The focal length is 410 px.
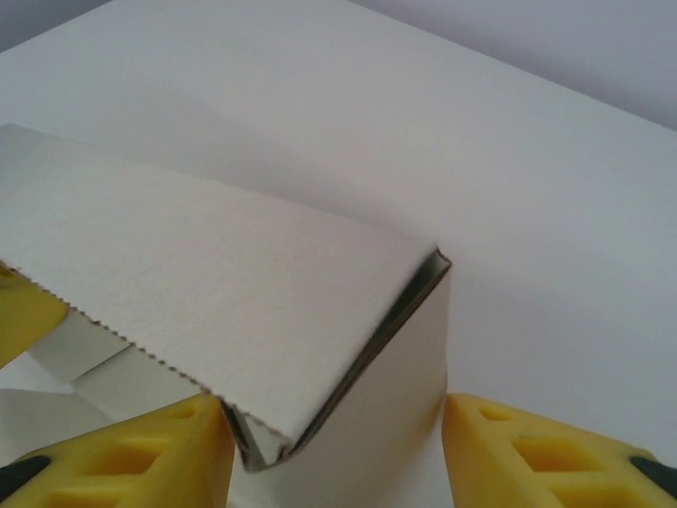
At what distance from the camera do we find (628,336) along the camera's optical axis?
299 mm

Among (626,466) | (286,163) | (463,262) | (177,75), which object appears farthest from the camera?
(177,75)

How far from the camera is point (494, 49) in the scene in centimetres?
50.9

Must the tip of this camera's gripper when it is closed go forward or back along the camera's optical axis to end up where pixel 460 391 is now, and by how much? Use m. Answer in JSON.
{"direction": "forward", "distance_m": 0.182}

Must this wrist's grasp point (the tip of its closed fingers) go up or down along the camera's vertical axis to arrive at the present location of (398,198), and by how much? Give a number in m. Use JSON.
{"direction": "up", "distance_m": 0.084}

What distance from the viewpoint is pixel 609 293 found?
31.7 centimetres

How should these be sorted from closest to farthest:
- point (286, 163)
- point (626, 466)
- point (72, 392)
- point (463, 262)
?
point (626, 466) < point (72, 392) < point (463, 262) < point (286, 163)

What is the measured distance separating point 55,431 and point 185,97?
331 mm

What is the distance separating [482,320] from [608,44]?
0.349m

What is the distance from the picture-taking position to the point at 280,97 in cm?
43.9

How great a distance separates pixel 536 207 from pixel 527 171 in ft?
0.141

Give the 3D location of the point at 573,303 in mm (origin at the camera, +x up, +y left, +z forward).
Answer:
(-38, -178, 312)

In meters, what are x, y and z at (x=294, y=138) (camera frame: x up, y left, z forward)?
(0.113, 0.045, 0.406)

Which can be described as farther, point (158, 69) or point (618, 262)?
point (158, 69)

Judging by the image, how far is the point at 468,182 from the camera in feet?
1.237

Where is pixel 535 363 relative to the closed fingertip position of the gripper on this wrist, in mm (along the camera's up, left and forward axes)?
(-41, -136, 193)

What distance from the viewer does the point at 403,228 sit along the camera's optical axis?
348 millimetres

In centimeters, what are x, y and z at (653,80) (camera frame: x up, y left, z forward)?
(18.2, -32.9, 43.1)

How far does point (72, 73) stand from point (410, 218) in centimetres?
41.1

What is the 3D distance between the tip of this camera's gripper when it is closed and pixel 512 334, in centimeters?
24.0

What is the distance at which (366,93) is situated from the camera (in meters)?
0.445

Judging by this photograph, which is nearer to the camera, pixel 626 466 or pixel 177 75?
pixel 626 466

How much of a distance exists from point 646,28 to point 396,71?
0.811 feet

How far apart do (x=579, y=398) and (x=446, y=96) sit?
1.048ft

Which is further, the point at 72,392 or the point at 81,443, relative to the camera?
the point at 72,392

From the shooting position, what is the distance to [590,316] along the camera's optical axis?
0.307 metres

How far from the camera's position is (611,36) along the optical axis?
1.395 feet
